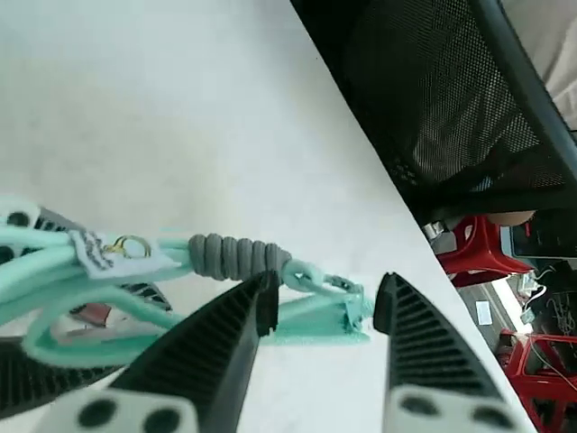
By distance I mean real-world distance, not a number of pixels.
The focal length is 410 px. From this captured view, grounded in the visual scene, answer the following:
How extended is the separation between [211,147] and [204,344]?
307mm

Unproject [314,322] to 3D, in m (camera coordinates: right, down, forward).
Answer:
(0.006, 0.045, 0.175)

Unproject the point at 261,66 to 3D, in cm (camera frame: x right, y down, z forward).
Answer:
(-4.0, -16.2, 44.0)

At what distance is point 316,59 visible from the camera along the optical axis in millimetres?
489

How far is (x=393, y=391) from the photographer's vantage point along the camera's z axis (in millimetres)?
78

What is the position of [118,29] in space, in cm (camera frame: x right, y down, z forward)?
(-15.7, -16.3, 35.6)

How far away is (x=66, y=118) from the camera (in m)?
0.32

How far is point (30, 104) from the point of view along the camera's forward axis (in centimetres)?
30.3

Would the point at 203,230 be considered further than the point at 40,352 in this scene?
Yes

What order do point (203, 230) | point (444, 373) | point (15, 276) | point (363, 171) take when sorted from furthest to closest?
point (363, 171)
point (203, 230)
point (15, 276)
point (444, 373)

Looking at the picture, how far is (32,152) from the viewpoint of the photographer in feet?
0.98

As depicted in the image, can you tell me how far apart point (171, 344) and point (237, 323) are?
1.8 centimetres

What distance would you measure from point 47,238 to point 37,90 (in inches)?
9.12

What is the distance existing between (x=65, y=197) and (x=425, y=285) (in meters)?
0.41

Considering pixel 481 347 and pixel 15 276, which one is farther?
pixel 481 347

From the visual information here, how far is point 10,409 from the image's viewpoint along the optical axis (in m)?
0.14

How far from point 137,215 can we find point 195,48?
6.99 inches

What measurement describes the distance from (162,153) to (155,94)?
0.182 ft

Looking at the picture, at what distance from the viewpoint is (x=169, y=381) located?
0.09 metres

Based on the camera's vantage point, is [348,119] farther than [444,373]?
Yes

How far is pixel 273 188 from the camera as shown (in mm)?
414

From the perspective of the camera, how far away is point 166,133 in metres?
0.36

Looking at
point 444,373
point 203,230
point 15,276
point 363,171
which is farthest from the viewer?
point 363,171
